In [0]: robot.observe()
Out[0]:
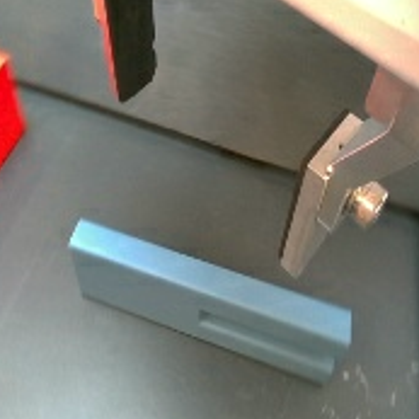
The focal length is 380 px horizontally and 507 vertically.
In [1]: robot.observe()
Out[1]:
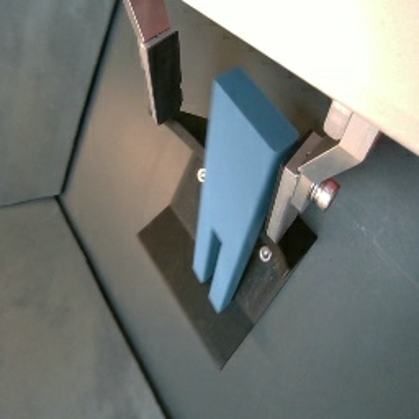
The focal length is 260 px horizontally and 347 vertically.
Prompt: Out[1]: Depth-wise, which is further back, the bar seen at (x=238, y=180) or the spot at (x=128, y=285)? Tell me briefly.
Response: The spot at (x=128, y=285).

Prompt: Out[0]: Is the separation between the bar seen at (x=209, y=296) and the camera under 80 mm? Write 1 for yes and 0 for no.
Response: 0

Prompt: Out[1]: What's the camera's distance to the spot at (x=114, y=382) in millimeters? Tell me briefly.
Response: Maybe 300 mm.

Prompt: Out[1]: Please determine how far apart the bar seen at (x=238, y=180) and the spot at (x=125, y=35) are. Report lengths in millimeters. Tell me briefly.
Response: The distance is about 242 mm.

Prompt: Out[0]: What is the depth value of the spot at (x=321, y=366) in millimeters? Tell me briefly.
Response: 206 mm or so.

